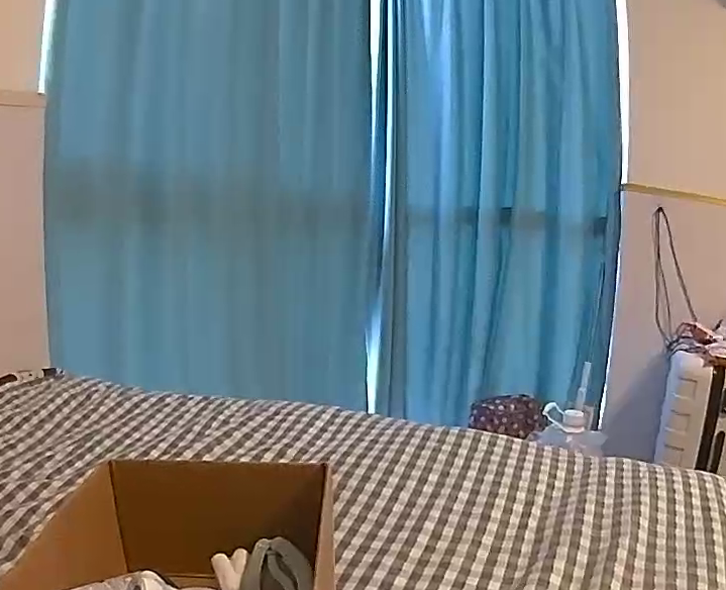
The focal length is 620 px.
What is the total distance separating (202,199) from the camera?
4.683 ft

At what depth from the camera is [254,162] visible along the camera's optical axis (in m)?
1.617

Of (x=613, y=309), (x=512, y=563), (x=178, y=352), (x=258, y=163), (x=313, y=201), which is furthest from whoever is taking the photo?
(x=613, y=309)

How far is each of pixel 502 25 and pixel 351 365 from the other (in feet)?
4.788

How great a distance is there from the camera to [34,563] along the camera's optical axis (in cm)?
31.2

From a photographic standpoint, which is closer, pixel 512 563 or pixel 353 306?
pixel 512 563

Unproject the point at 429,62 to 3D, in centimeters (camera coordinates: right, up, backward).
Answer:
(26.6, 93.1, -234.2)

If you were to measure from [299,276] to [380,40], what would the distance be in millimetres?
1099

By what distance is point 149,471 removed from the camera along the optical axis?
17.44 inches

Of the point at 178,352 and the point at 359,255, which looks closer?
the point at 178,352

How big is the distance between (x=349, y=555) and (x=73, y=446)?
0.388 m

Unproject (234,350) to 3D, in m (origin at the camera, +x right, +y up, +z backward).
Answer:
(-0.330, -0.138, -1.584)

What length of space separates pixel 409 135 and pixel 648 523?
206.8 centimetres

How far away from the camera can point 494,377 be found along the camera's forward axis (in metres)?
2.385

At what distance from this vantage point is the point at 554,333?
2287mm

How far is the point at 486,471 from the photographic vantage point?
2.003ft

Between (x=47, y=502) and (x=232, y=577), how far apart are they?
0.260 metres

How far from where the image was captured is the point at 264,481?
1.449 feet

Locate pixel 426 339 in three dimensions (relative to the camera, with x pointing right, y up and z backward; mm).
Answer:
(248, -172, -2432)

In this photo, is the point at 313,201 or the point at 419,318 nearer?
the point at 313,201

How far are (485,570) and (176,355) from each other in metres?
1.057

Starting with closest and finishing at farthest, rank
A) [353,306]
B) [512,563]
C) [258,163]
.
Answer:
[512,563] → [258,163] → [353,306]

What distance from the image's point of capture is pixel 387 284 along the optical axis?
244.0 cm
